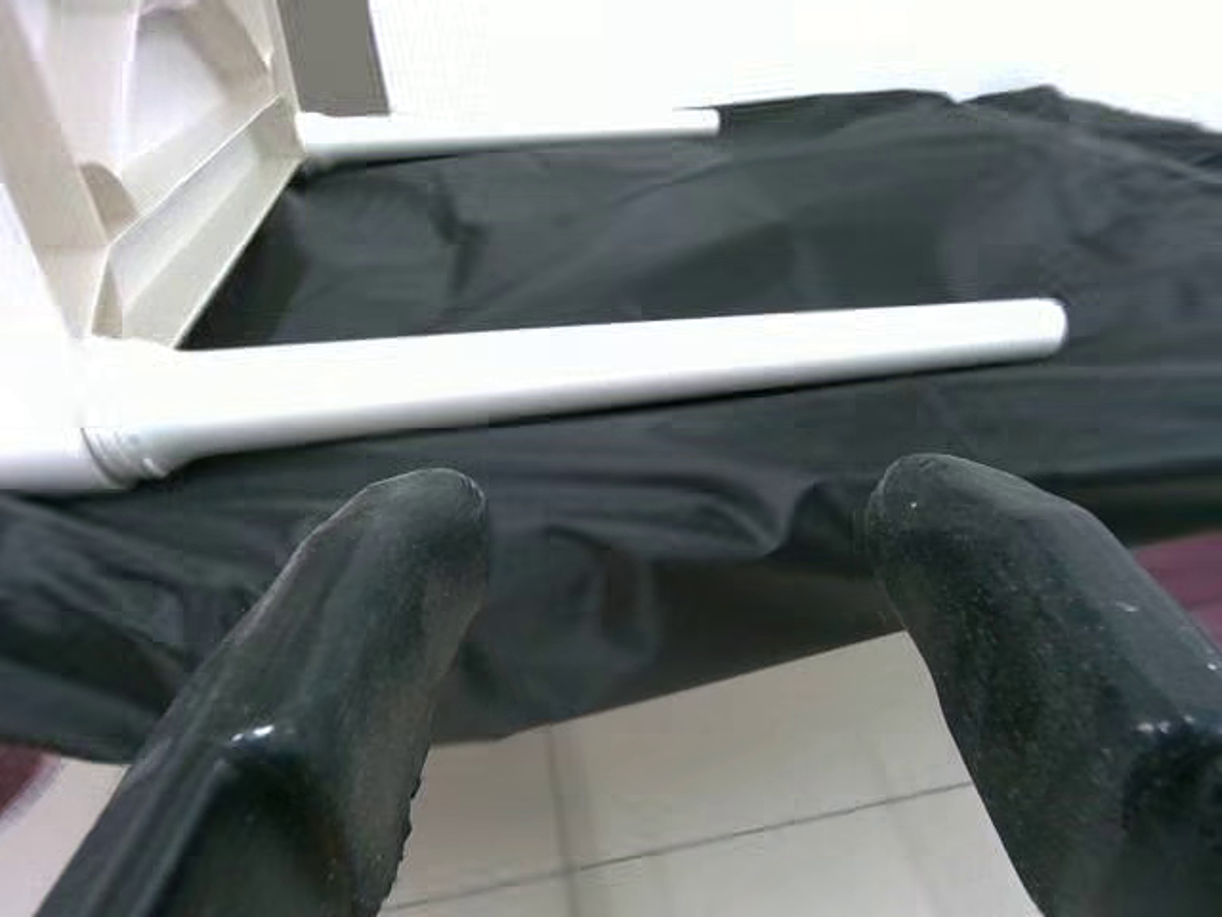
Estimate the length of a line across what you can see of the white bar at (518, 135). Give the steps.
Real size ≈ 35.3 cm
Endpoints: (300, 138), (713, 134)
Apparent size = sqrt((713 - 300)^2 + (138 - 134)^2) = 413 px
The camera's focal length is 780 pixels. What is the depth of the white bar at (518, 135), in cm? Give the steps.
Depth = focal length * real size / apparent size = 780 * 35.3 / 413 = 66.7 cm
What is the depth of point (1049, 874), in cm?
6.6
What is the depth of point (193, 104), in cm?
43.9
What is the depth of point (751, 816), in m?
0.903
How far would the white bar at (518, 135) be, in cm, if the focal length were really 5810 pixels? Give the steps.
Depth = focal length * real size / apparent size = 5810 * 35.3 / 413 = 496.6 cm
